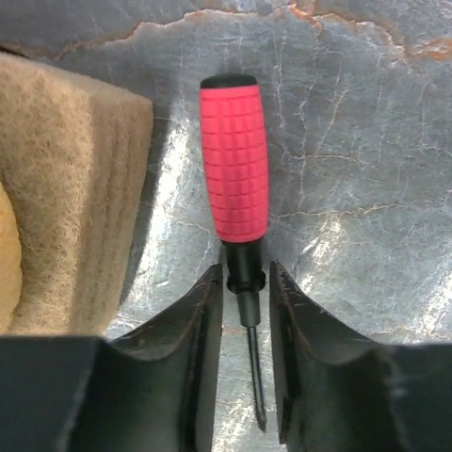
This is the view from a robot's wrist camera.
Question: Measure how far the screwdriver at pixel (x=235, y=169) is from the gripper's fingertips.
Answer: approx. 4.6 centimeters

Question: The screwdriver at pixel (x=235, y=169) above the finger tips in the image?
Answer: yes

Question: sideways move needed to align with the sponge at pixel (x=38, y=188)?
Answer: 5.3 centimeters to the left

